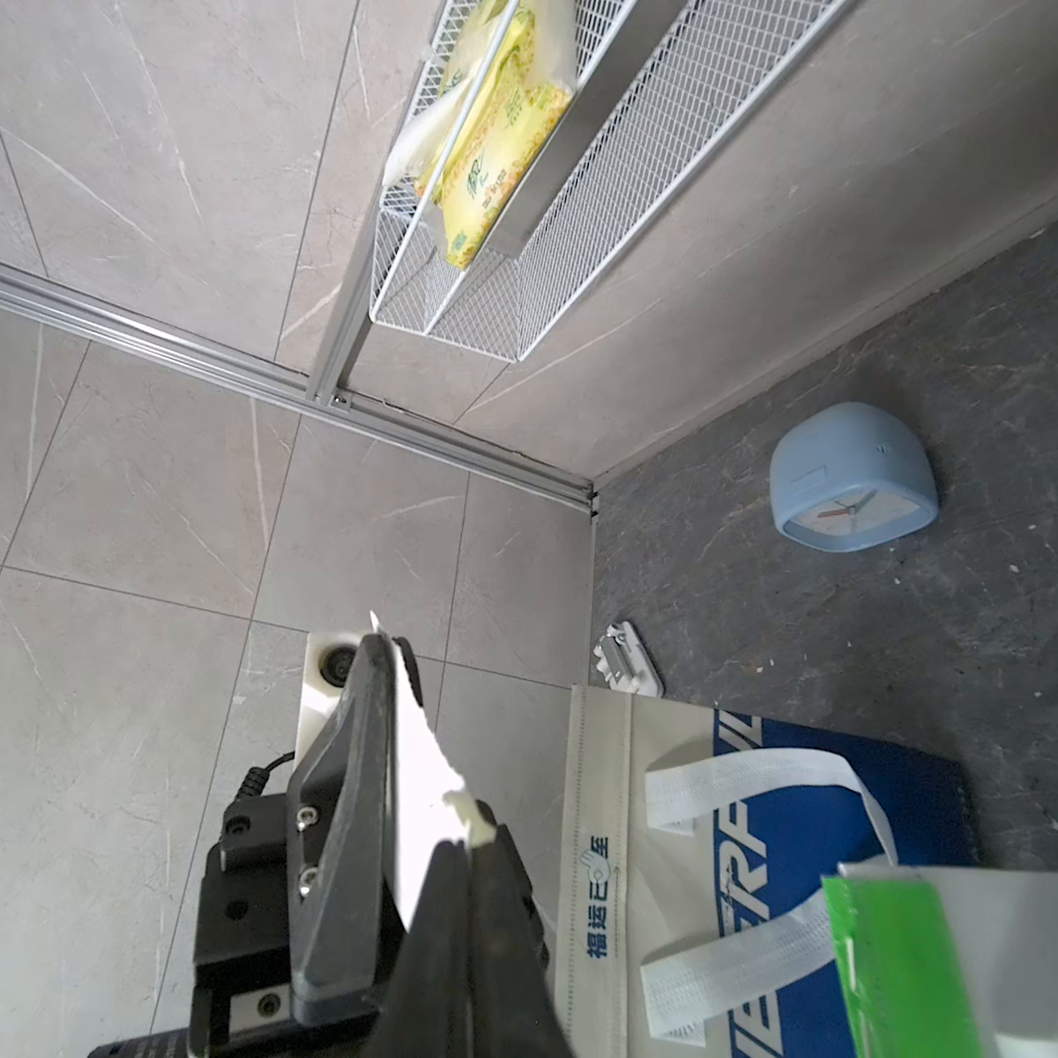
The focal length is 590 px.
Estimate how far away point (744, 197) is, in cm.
46.4
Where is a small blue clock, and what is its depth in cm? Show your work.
Position in the image: (853, 490)
Edges: (830, 407), (865, 547)
Size in the image = sqrt((865 - 830)**2 + (547 - 407)**2) = 144 px
True size ~ 10.7 cm
Distance = focal length * true size / size in the image = 590 * 10.7 / 144 = 43.8 cm
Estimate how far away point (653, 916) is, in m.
0.301
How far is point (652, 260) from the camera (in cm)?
53.1
